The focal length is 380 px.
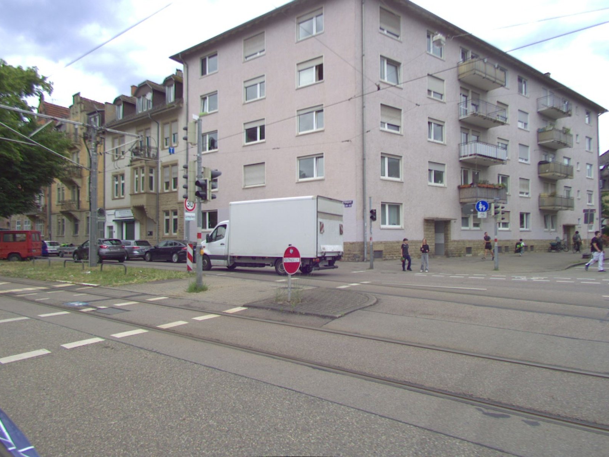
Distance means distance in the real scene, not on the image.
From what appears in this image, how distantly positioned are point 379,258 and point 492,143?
607 inches

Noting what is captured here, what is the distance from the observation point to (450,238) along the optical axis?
2664cm

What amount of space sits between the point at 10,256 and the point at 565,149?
47.7m

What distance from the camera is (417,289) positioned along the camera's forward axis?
10.8m

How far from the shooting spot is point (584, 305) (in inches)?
318

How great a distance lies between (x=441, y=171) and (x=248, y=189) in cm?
1339

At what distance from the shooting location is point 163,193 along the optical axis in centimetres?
3164

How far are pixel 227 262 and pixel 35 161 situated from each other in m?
14.3

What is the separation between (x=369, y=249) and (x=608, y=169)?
237 feet

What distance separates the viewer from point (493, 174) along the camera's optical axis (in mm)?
30307

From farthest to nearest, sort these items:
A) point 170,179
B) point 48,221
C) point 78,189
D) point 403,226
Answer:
1. point 48,221
2. point 78,189
3. point 170,179
4. point 403,226

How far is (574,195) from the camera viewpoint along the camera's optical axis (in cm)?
3974

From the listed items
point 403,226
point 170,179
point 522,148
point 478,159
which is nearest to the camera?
point 403,226

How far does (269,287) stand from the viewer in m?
11.4

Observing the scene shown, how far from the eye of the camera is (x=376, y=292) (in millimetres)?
10297

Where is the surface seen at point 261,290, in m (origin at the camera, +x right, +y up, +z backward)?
(-1.18, -1.66, -10.41)

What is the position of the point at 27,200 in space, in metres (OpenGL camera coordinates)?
(-16.70, 1.64, -22.49)

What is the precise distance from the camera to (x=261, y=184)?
25449mm

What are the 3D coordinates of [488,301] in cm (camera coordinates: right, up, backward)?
(421, -161, -878)

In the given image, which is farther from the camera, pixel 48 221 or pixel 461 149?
pixel 48 221

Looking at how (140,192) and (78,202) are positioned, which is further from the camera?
(78,202)

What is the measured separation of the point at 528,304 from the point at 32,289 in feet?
45.8

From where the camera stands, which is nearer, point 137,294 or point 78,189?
point 137,294
